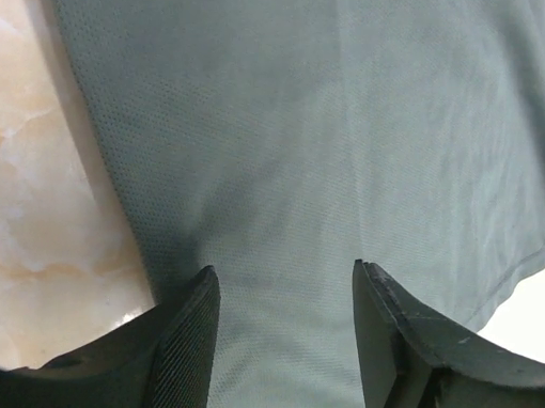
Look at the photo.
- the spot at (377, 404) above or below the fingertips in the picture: Below.
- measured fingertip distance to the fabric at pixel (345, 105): 8 cm.
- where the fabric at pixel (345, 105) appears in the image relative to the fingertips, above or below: Above.
